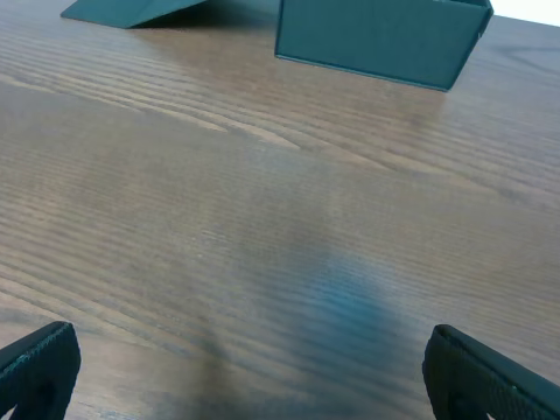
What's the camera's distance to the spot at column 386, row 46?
about 0.367 meters
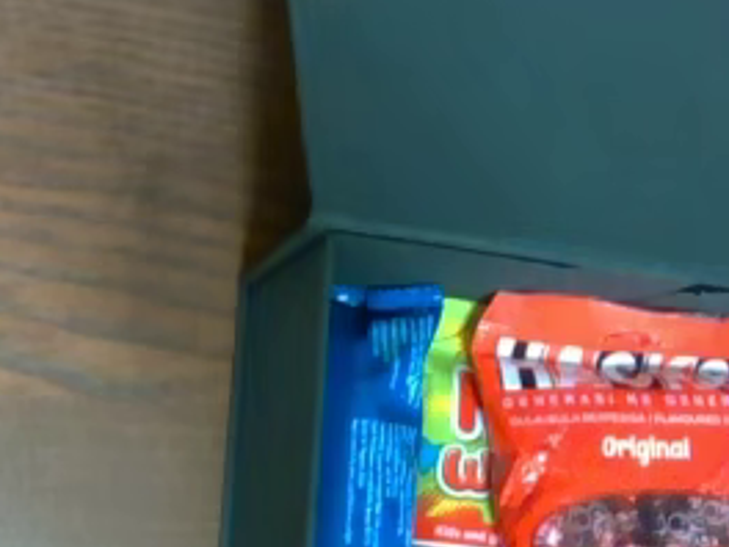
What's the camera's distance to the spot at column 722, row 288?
about 0.283 meters
